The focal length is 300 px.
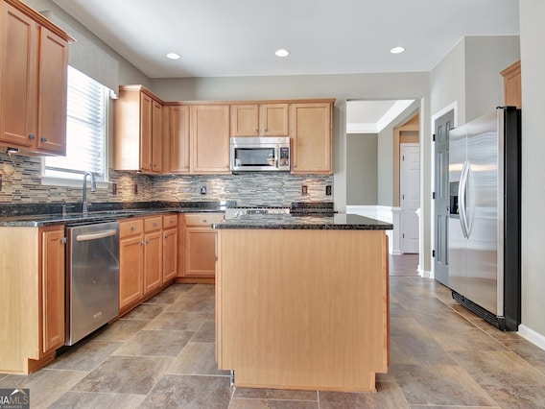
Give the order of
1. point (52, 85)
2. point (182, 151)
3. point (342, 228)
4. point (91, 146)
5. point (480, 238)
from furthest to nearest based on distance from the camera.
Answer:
point (182, 151), point (91, 146), point (480, 238), point (52, 85), point (342, 228)

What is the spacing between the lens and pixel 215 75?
4220mm

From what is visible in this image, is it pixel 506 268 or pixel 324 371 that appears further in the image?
pixel 506 268

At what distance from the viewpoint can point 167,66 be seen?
13.1ft

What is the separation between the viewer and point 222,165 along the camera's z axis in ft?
13.2

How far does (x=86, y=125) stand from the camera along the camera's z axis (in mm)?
3116

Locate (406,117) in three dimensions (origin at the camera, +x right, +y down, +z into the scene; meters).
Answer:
(2.22, -1.44, 4.95)

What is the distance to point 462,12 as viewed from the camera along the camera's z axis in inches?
110

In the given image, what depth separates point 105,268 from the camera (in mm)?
2336

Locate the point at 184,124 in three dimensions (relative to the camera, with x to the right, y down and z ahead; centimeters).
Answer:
(-118, -107, 404)

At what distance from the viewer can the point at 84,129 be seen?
3089mm

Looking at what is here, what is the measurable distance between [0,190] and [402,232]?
5872 mm

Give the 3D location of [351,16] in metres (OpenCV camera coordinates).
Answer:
(0.75, -1.78, 2.83)

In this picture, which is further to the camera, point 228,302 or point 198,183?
point 198,183

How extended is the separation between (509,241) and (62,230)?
3235mm

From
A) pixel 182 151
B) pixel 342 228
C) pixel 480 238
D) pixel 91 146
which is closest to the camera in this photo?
pixel 342 228

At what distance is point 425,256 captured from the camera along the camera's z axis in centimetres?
401

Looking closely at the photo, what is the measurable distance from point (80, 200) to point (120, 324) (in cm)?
126

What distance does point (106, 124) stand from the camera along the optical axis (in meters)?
3.39

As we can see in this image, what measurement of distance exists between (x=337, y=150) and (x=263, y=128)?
1.06m

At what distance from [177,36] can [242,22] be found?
30.0 inches

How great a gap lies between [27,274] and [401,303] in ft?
10.1
